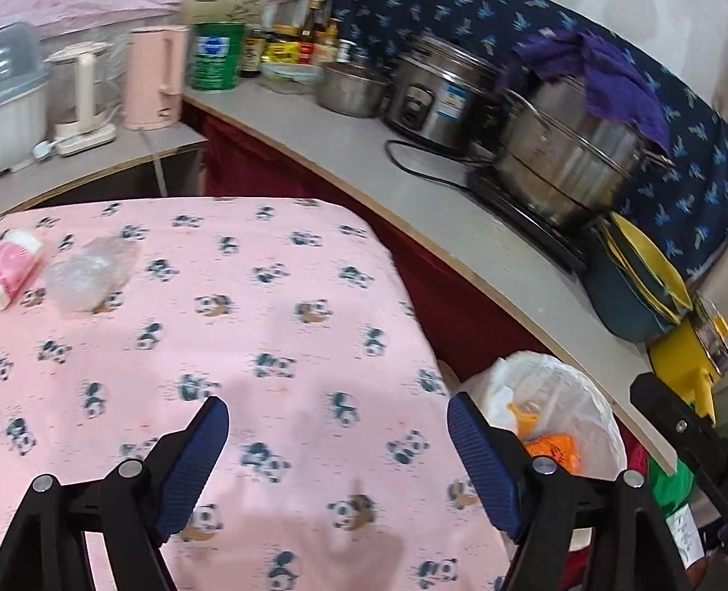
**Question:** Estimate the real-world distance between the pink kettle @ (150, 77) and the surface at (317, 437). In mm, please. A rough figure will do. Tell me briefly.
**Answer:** About 744 mm, straight-line.

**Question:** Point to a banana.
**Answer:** I don't see the banana anywhere in the frame.

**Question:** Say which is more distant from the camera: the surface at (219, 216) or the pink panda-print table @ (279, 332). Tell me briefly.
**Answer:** It would be the surface at (219, 216).

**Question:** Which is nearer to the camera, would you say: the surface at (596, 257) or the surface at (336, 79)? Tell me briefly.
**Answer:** The surface at (596, 257) is closer to the camera.

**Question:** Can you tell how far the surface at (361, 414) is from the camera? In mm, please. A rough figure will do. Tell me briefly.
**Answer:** It's 286 mm away.

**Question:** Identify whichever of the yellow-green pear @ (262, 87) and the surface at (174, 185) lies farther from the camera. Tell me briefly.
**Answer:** There isn't a yellow-green pear in this view.

